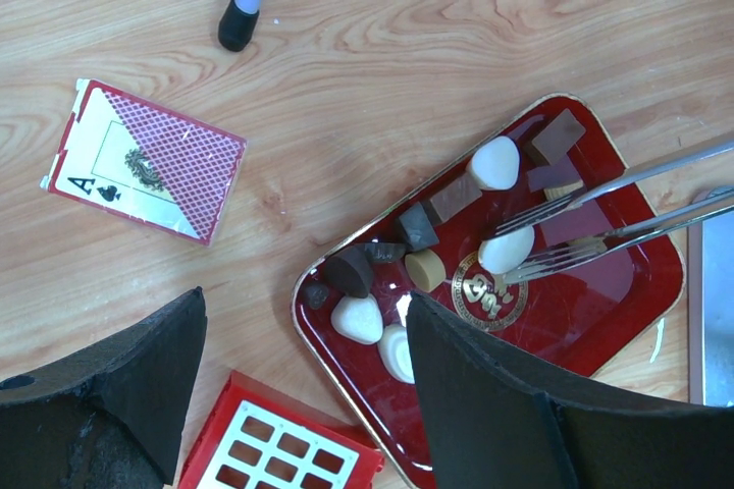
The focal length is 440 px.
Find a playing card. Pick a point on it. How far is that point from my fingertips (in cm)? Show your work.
Where the fingertips would meet: pixel (305, 300), depth ≈ 14.9 cm
Playing card: pixel (147, 162), depth ≈ 23.9 cm
Ahead = object depth − fingertip depth = 23.9 − 14.9 = 9.0 cm
Right of the fingertips ≈ -8.7 cm
Down from the fingertips ≈ -6.4 cm
Distance = √(ahead² + right² + down²) = √(9.0² + (-8.7)² + (-6.4)²) = 14.1 cm
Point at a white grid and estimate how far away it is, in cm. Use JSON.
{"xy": [249, 410], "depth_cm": 23.4}
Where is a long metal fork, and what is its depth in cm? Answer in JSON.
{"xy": [624, 239], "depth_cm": 22.1}
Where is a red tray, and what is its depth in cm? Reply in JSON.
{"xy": [573, 315], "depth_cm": 30.1}
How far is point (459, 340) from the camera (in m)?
0.100
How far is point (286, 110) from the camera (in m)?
0.273
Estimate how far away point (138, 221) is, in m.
0.239
